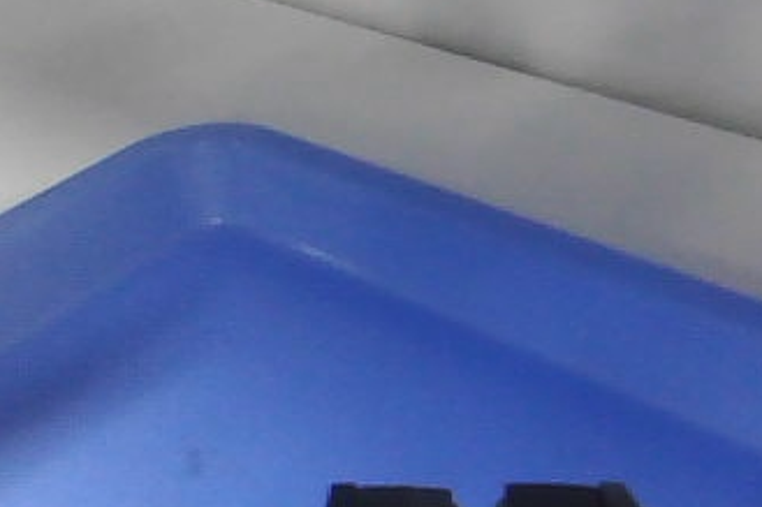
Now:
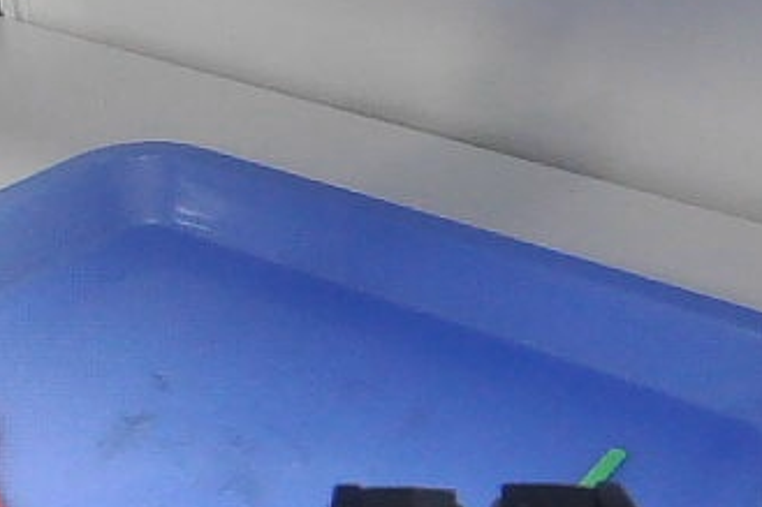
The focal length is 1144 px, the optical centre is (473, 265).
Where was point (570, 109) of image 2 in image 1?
[743, 55]
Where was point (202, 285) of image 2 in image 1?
[265, 316]
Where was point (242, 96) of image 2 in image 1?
[348, 43]
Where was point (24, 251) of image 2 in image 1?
[57, 274]
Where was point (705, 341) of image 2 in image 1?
out of view
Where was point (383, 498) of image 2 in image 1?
on the gripper
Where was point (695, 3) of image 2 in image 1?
out of view
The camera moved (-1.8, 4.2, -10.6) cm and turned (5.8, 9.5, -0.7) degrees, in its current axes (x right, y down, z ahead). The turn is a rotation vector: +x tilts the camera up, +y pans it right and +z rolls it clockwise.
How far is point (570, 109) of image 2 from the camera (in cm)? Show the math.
Match in image 1: (743, 55)
Lens distortion: small
With the camera's turn undone = (743, 55) rotated by (-5.8, -9.5, 0.7) degrees = (548, 179)
Shift in y = 179 - 109 = 70 px
Pixels from centre = 179 - 265 = -86 px
Depth = (focal length * move down - pixels from centre * move ahead) / shift = (1144 * 4.2 - (-86) * (-10.6)) / 70 = (4804.8 - 911.6) / 70 = 3893.2 / 70 = 55.6 cm
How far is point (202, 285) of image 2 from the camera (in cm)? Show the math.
Match in image 1: (265, 316)
Lens distortion: small
With the camera's turn undone = (265, 316) rotated by (-5.8, -9.5, 0.7) degrees = (56, 434)
Shift in y = 434 - 285 = 149 px
Pixels from centre = 434 - 265 = 169 px
Depth = (focal length * move down - pixels from centre * move ahead) / shift = (1144 * 4.2 - 169 * (-10.6)) / 149 = (4804.8 - (-1791.4)) / 149 = 6596.2 / 149 = 44.3 cm
